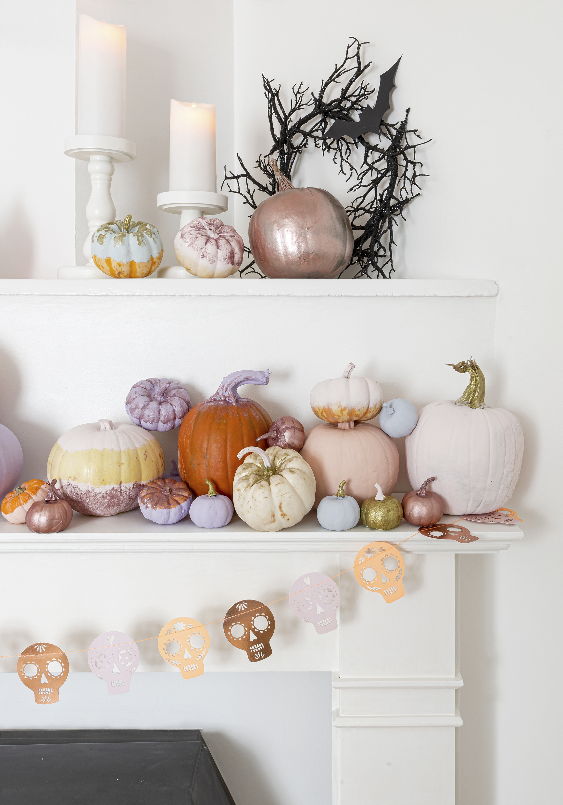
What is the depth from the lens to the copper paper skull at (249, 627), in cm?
88.8
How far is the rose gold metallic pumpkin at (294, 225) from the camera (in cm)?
98.6
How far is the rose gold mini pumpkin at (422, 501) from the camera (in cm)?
85.3
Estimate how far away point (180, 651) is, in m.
0.88
